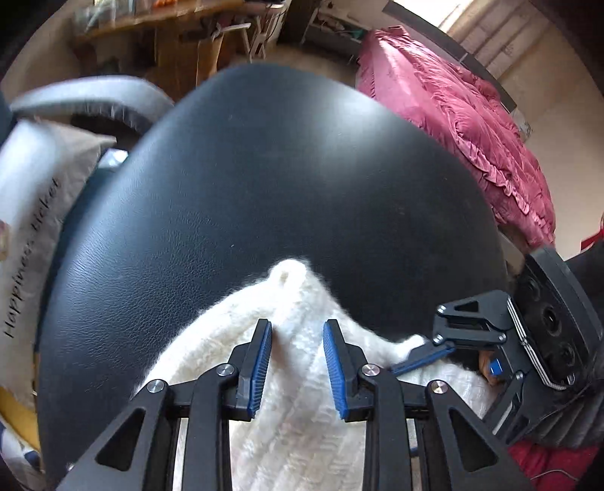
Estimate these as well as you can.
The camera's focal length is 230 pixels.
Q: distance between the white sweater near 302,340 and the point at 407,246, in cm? 14.0 cm
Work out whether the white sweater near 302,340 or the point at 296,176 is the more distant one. The point at 296,176
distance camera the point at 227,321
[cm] 12.9 cm
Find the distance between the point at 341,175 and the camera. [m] 0.208 m
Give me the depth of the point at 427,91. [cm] 63.9 cm
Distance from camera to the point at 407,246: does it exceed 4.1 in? Yes
